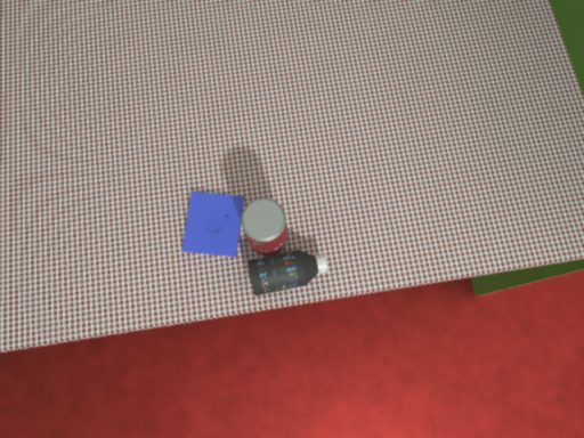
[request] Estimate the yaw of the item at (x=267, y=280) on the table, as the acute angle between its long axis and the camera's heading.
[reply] approx. 78 degrees
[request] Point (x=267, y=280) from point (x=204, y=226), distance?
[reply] approx. 15 centimetres
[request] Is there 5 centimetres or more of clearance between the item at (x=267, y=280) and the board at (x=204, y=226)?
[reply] no
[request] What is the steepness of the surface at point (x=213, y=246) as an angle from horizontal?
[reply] approx. 1 degree
